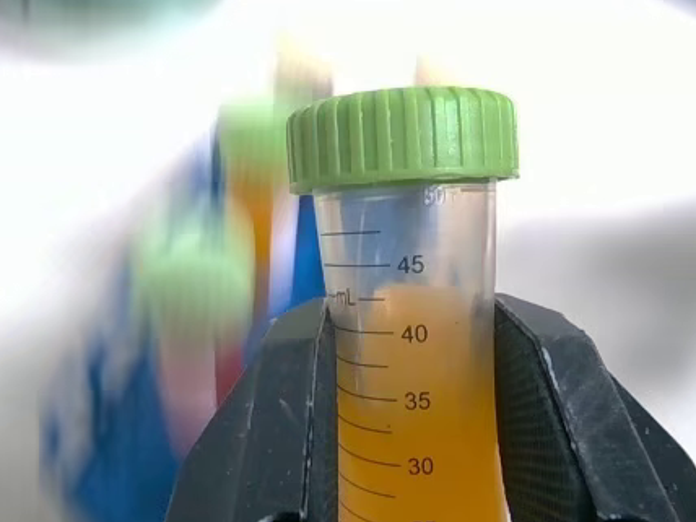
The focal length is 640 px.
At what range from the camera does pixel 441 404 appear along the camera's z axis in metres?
0.089

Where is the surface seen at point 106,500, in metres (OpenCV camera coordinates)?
(-0.076, 0.075, 0.200)

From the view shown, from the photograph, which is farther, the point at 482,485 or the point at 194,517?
the point at 482,485

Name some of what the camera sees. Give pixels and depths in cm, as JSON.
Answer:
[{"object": "yellow tube", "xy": [417, 408], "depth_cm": 8.9}]

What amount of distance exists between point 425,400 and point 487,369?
11 millimetres

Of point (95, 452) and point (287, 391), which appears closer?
point (287, 391)

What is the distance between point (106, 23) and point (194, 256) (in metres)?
0.374

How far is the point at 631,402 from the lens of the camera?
6.8 centimetres

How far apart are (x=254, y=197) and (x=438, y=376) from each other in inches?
5.88

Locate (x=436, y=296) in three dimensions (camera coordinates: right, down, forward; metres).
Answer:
(0.012, 0.005, 0.088)

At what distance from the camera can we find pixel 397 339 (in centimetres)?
8.9

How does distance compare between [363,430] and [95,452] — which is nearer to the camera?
[363,430]

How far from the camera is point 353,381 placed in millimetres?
93

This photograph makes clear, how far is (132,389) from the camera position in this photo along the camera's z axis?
0.746ft

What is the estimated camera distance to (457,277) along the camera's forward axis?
3.49 inches

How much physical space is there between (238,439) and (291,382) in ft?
0.034

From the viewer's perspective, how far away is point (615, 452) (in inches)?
2.45

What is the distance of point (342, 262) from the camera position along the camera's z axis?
0.305 feet
